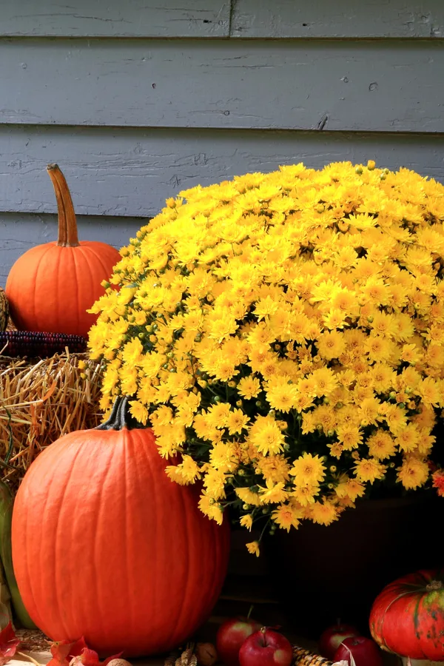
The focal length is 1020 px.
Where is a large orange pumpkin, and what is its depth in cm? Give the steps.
Pixel: (114, 543)
Endpoints: (61, 439), (169, 647)
Span in pixels = sqrt((169 - 61)^2 + (647 - 439)^2) = 234 px
Physical span ≈ 31.9 cm
Depth = focal length * physical span / span in pixels = 1020 * 31.9 / 234 = 139.1 cm
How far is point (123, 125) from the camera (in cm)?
195.0
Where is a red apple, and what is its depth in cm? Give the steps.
Pixel: (334, 638)
Endpoints: (319, 653), (351, 624)
Span in pixels = sqrt((351 - 319)^2 + (653 - 624)^2) = 43 px
Physical span ≈ 5.8 cm
Depth = focal length * physical span / span in pixels = 1020 * 5.8 / 43 = 137.6 cm
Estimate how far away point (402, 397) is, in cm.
127.7
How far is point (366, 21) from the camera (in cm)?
180.0
